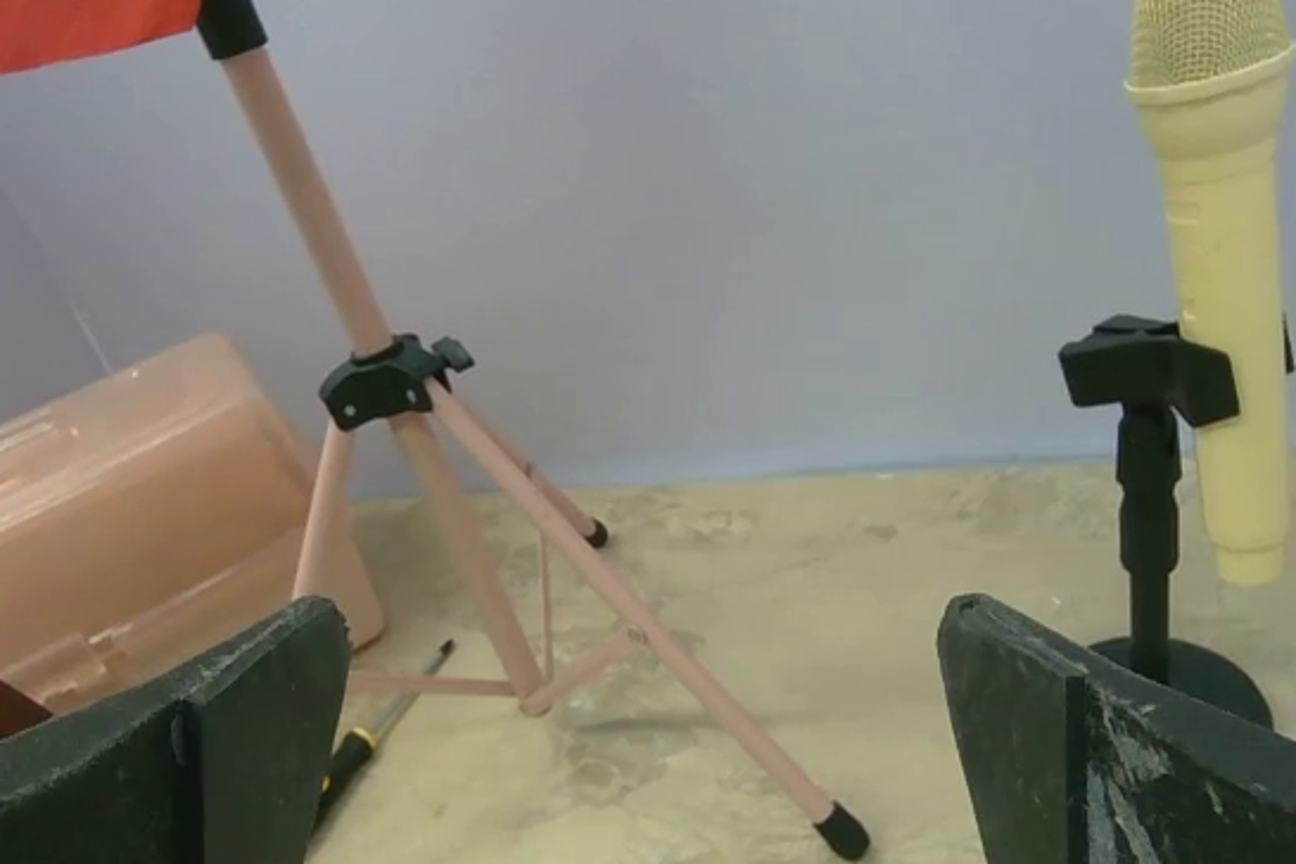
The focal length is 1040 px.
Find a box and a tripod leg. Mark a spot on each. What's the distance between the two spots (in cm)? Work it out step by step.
Box: pixel (51, 561), depth ≈ 62.3 cm
Tripod leg: pixel (831, 822), depth ≈ 50.2 cm
Gap across the image ≈ 46.9 cm
Depth gap = 62.3 - 50.2 = 12.1 cm
Straight-line distance = √(gap across the image² + depth gap²) = √(46.9² + 12.1²) = 48.4 cm
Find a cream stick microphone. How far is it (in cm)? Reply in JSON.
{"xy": [1209, 34], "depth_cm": 31.6}
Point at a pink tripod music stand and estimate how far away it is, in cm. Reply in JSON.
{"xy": [392, 383], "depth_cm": 47.7}
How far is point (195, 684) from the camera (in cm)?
10.5
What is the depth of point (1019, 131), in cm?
64.6
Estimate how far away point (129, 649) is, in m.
0.648
